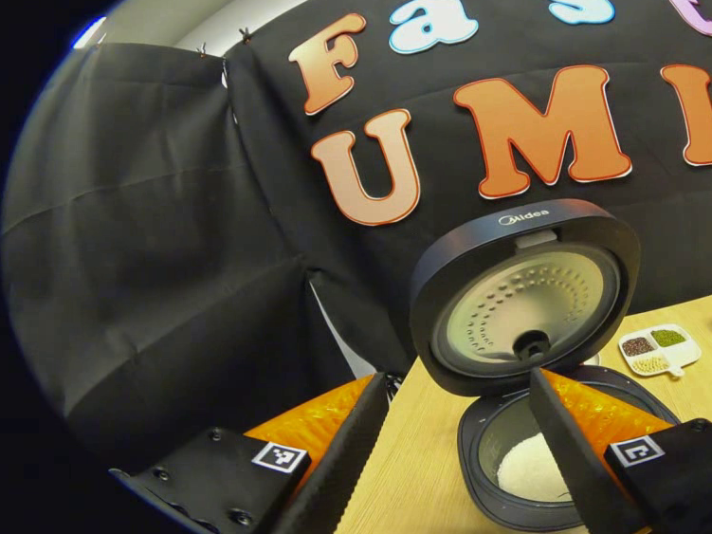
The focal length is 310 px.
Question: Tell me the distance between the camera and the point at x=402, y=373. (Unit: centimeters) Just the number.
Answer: 122.7

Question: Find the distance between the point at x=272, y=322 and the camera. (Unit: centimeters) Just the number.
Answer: 90.9

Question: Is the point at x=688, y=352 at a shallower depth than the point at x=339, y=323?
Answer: Yes.

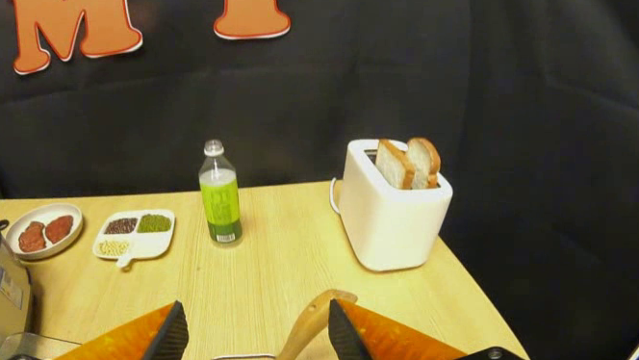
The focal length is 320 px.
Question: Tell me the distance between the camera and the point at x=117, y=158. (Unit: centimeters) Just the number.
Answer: 61.7

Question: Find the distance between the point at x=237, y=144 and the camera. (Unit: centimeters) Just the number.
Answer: 67.7

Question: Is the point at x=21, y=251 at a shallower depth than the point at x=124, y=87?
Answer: Yes.

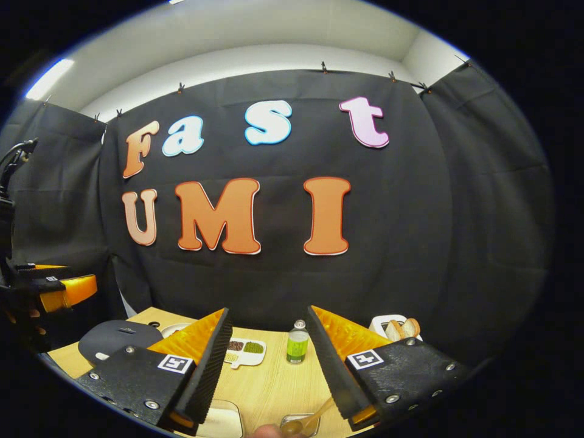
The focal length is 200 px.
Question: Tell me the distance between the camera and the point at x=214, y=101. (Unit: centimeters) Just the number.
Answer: 65.7

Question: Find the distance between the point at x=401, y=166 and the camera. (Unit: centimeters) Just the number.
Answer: 64.3

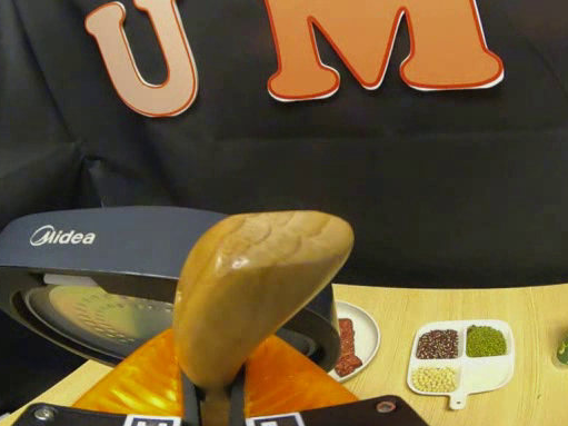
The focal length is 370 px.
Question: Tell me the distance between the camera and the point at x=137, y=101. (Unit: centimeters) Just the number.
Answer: 64.8

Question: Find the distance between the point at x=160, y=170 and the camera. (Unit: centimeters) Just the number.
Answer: 73.0

